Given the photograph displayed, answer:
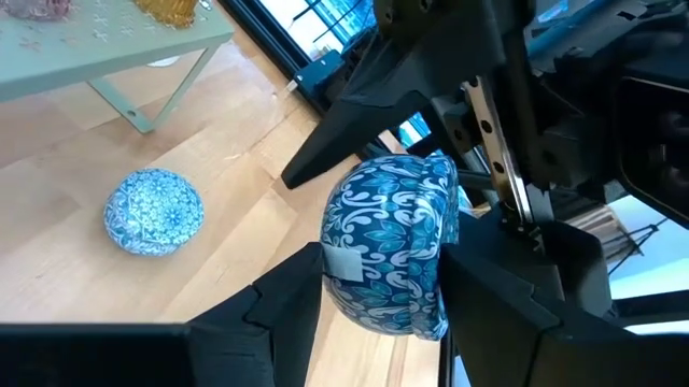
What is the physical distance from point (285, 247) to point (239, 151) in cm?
12.1

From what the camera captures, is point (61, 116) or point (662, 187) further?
point (61, 116)

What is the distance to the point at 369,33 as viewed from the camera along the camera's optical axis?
47.2cm

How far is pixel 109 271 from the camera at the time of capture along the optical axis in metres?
0.241

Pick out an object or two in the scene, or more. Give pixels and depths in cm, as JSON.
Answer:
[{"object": "blue patterned candle stick holder", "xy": [393, 242], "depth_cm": 9.9}]

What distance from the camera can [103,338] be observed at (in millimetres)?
35

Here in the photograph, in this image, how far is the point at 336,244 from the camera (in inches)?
4.16

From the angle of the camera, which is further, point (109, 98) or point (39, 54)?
point (109, 98)

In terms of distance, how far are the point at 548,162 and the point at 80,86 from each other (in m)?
0.350

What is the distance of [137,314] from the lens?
24.1 centimetres

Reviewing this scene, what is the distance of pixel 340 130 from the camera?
117 millimetres

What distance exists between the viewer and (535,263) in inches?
5.91

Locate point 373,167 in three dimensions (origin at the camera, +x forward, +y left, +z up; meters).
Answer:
(0.115, -0.008, 0.010)

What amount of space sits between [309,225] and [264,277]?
0.338 metres

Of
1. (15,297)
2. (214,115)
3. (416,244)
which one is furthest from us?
(214,115)

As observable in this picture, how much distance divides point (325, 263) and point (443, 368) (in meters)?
0.445

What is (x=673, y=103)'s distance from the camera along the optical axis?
10.8 cm

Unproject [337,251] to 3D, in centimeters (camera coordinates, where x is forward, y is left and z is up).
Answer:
(10.5, 0.3, -1.6)
